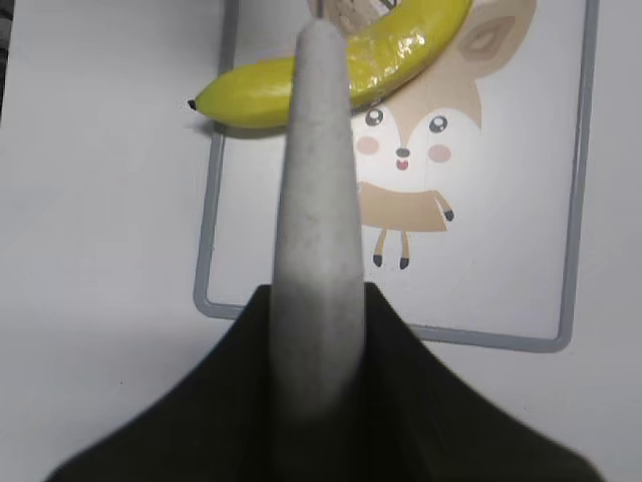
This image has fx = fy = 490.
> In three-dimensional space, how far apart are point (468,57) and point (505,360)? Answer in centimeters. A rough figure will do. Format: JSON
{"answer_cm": 18}
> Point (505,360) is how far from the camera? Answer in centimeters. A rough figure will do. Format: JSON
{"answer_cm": 29}
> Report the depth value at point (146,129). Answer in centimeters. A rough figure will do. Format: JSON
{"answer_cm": 30}
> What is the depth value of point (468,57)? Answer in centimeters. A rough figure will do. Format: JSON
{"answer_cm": 29}
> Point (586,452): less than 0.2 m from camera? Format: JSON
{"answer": false}
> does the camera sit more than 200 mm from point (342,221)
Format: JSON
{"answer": false}
